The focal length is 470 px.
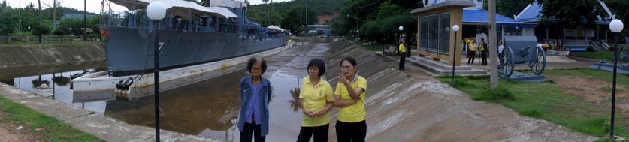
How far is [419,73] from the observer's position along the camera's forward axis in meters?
15.8

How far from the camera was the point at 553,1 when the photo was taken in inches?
1011

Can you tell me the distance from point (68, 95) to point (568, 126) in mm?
16632

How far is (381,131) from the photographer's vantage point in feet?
30.8

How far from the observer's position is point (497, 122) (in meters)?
7.23

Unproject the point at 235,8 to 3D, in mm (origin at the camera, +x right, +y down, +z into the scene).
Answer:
(-6204, -4907, 36726)

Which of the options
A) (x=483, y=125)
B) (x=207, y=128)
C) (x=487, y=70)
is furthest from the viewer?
(x=487, y=70)

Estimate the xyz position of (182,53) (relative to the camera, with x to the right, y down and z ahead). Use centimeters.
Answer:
(-641, -84, 2265)

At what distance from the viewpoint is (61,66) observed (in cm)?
3117

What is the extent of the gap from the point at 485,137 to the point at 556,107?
272cm

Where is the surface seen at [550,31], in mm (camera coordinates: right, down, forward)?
(15451, -2610, 30581)

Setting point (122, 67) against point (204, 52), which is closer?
point (122, 67)

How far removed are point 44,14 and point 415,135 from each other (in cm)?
8540

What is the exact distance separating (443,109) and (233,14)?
2257cm

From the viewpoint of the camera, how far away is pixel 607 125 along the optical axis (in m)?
6.43

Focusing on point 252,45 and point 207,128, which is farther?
point 252,45

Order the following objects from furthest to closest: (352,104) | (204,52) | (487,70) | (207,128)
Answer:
(204,52) → (487,70) → (207,128) → (352,104)

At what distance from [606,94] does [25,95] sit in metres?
13.7

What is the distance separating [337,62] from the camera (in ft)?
103

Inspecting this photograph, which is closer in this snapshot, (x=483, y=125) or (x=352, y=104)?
(x=352, y=104)

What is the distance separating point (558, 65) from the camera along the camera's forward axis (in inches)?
763

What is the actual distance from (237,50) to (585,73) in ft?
73.8

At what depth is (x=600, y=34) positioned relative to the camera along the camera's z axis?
31.3 m
